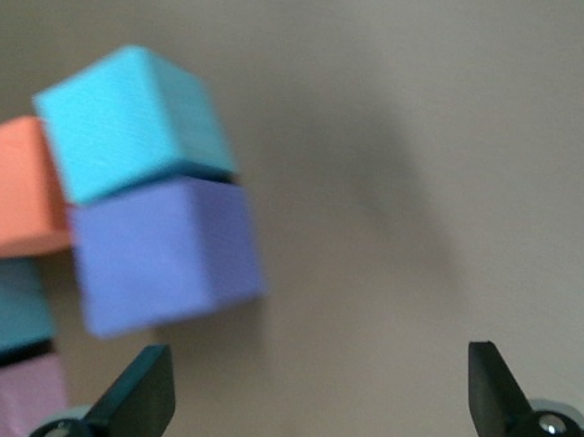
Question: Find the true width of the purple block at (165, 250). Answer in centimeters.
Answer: 8.5 cm

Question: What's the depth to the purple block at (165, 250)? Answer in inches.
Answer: 8.8 in

